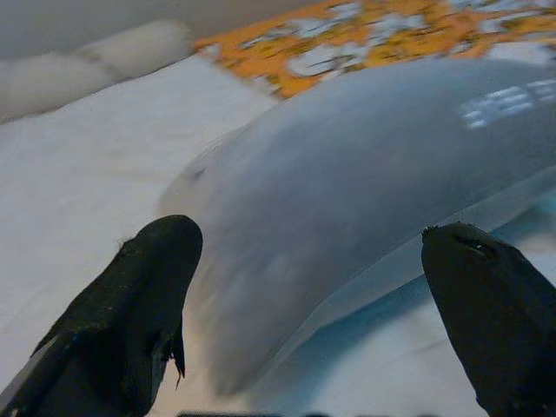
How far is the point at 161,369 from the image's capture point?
0.243 feet

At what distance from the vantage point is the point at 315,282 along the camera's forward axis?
0.19 meters

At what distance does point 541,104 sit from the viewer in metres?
0.25

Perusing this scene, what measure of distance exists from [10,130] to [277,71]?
655 mm

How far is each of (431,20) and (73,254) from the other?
2.889 ft

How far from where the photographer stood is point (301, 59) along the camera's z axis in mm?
803

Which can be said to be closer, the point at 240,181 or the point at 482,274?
the point at 482,274

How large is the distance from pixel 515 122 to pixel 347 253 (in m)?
0.15

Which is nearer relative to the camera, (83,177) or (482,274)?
(482,274)

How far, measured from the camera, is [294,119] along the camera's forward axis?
9.48 inches

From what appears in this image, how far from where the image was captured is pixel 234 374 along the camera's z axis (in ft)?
0.58

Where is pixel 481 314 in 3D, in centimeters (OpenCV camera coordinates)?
(4.3, 2.2, 7.5)

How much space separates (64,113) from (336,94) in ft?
2.78

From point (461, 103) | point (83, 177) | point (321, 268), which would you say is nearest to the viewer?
point (321, 268)

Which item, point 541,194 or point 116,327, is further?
point 541,194

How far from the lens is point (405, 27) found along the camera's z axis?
83.5cm

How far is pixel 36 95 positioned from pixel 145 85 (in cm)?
28.0

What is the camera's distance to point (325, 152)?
0.708ft

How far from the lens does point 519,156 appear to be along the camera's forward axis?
23.3 centimetres

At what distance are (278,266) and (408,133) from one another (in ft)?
0.39

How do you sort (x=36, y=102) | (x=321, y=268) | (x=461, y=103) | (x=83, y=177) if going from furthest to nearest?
1. (x=36, y=102)
2. (x=83, y=177)
3. (x=461, y=103)
4. (x=321, y=268)

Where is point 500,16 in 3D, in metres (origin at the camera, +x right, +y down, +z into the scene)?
(0.487, -0.431, 0.780)

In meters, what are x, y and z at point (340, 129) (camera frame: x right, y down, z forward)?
(0.038, -0.051, 0.226)
